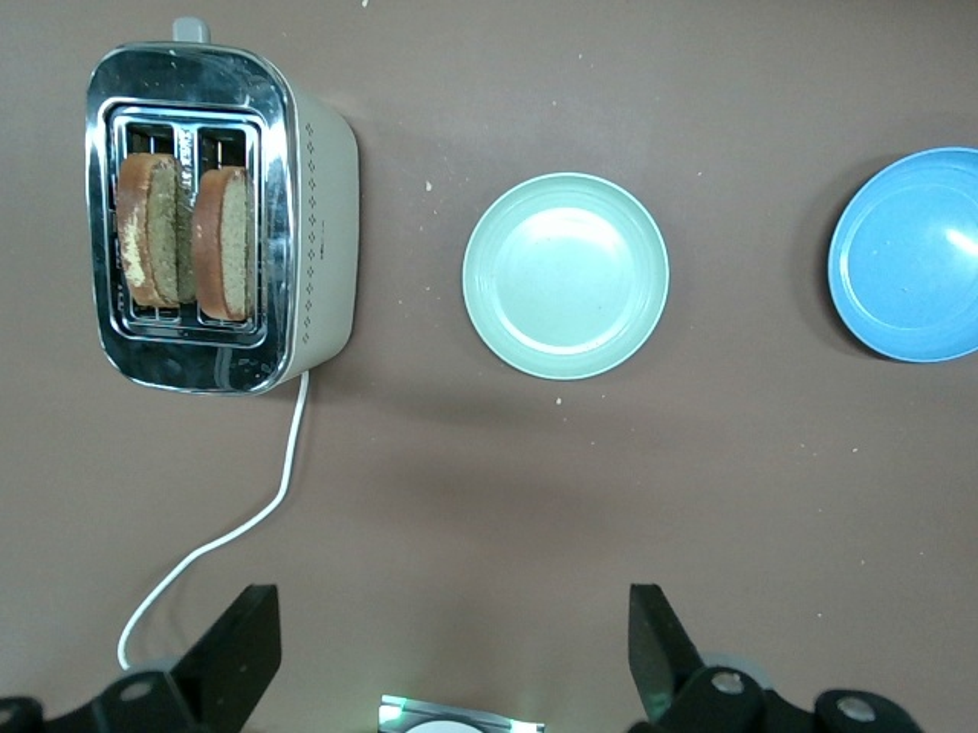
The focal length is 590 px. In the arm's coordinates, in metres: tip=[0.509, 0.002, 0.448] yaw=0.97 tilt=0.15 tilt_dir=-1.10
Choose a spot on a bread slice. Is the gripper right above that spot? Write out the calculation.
Bread slice: at (222, 209)
Spot straight below the gripper: (514, 339)
Offset right in the image ≈ -0.182 m
Offset up in the image ≈ 0.122 m
Image right, in the arm's axes = (cos(yaw), sin(yaw)) = (cos(0.97), sin(0.97)) = (0.565, 0.825)
Image up, in the arm's axes = (-sin(yaw), cos(yaw)) = (-0.825, 0.565)
Move = offset right * image right + offset up * image up = -0.182 * (0.565, 0.825) + 0.122 * (-0.825, 0.565) = (-0.203, -0.081) m
Target = tip + move = (0.509, 0.002) + (-0.203, -0.081) = (0.306, -0.079) m
Length of the move = sqrt((-0.203)^2 + (-0.081)^2) = 0.219 m
Lined up (within 0.02 m)? 0.219 >= 0.02, so no
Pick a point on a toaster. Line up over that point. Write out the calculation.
Toaster: at (188, 98)
Spot straight below the gripper: (514, 339)
Offset right in the image ≈ -0.215 m
Offset up in the image ≈ 0.199 m
Image right, in the arm's axes = (cos(yaw), sin(yaw)) = (cos(0.97), sin(0.97)) = (0.565, 0.825)
Image up, in the arm's axes = (-sin(yaw), cos(yaw)) = (-0.825, 0.565)
Move = offset right * image right + offset up * image up = -0.215 * (0.565, 0.825) + 0.199 * (-0.825, 0.565) = (-0.286, -0.065) m
Target = tip + move = (0.509, 0.002) + (-0.286, -0.065) = (0.223, -0.063) m
Length of the move = sqrt((-0.286)^2 + (-0.065)^2) = 0.293 m
Already lined up (within 0.02 m)? 0.293 >= 0.02, so no
